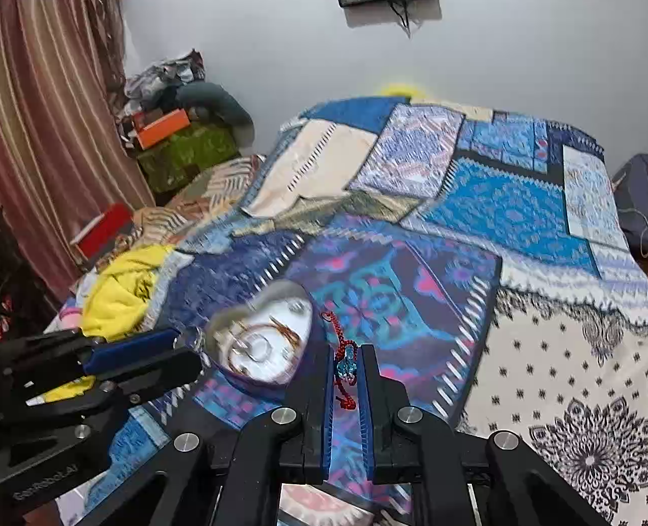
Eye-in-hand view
- Relative to the camera, is the spot at pixel (506, 99) nearer than the spot at pixel (532, 417)?
- nope
- Relative to the camera, is the spot at pixel (320, 445) nearer than the spot at pixel (159, 261)?
- yep
- Relative to the camera, is the spot at pixel (394, 409) nearer than the spot at pixel (339, 126)?
- yep
- Camera distance of the spot at pixel (347, 110)? Round it.
- The distance between the camera and the spot at pixel (347, 110) comes out to 27 in.
- Please estimate how far the spot at pixel (347, 110) lies from the spot at pixel (320, 445). Round it.
- The spot at pixel (347, 110) and the spot at pixel (320, 445) sit about 29 in from each other.
- Using depth, how far is the spot at pixel (339, 126) from the spot at pixel (532, 417)? Round it.
- The estimated distance from the spot at pixel (532, 417) to the spot at pixel (339, 126) is 26 in.
- How far are the spot at pixel (506, 99) and the spot at pixel (394, 409) from each other? Round it.
- Between the spot at pixel (506, 99) and the spot at pixel (394, 409), the distance is 56 in.
